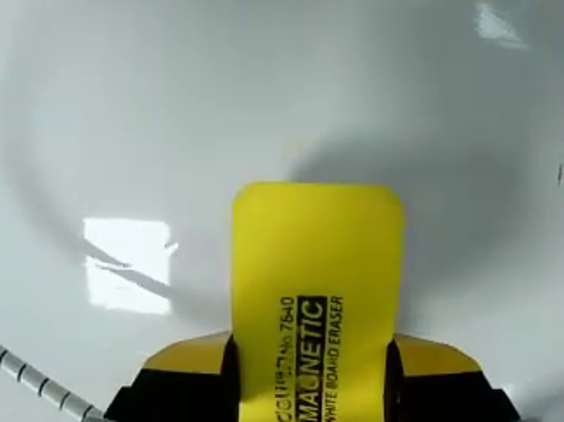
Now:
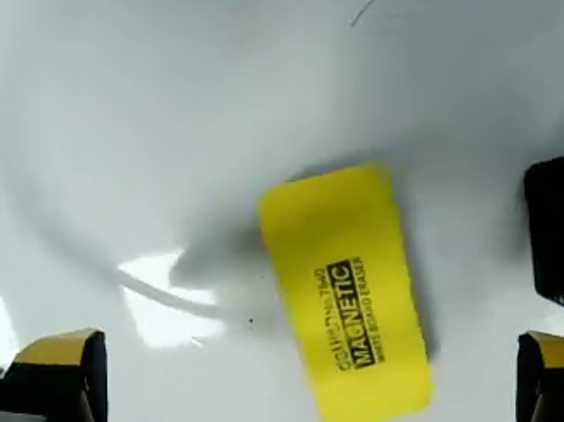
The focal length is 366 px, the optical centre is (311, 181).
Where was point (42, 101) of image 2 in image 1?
[43, 273]
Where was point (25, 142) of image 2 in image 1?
[25, 299]
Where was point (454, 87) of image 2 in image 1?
hidden
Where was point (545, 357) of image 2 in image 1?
on the gripper
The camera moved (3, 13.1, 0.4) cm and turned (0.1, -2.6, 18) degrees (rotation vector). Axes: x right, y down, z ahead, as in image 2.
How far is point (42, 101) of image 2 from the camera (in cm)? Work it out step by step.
Match in image 1: (43, 273)
Lens distortion: too large to triangulate
Depth ≈ 15.0 cm
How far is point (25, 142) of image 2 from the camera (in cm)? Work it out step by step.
Match in image 1: (25, 299)
Lens distortion: too large to triangulate
Depth ≈ 15.0 cm
